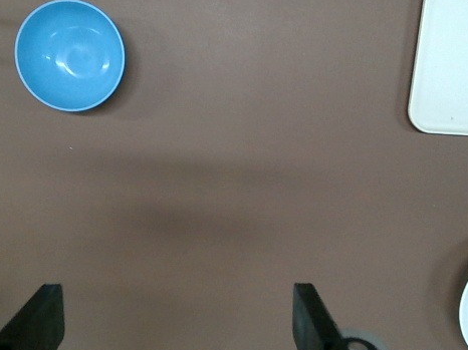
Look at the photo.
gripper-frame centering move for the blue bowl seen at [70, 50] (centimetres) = left: 16.4; up: 15.5
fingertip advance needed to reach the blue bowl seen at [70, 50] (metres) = 0.356
